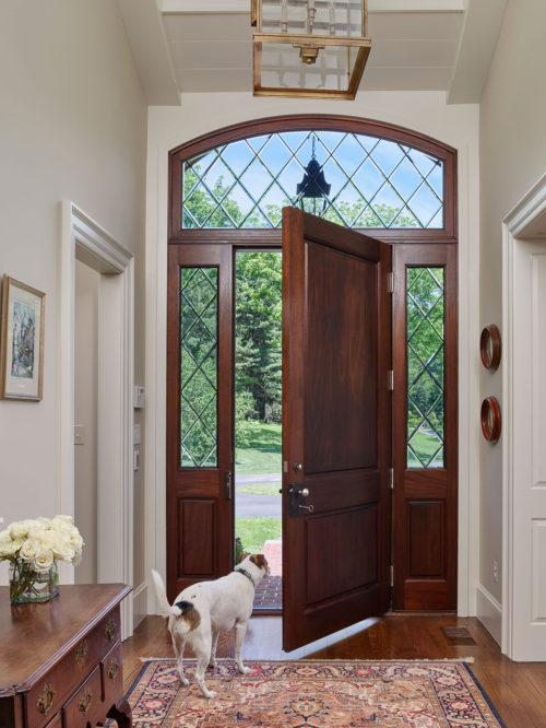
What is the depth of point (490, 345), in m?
5.703
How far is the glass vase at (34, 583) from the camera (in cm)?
278.7
